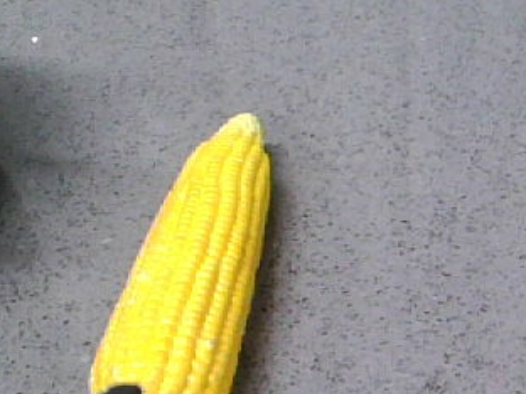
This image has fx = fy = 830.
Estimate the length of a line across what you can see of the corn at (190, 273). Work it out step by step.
Physical span ≈ 4.7 cm
Edges: (139, 253), (250, 297)
Span in the image = √((250 − 139)² + (297 − 253)²) = 119 px
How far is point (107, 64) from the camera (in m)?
0.51
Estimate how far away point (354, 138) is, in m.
0.45
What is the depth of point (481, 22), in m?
0.54
